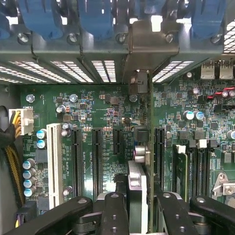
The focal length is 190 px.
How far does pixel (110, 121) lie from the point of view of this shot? 192 millimetres
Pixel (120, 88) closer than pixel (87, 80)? no
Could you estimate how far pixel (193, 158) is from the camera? 190 millimetres
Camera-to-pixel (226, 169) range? 193 millimetres
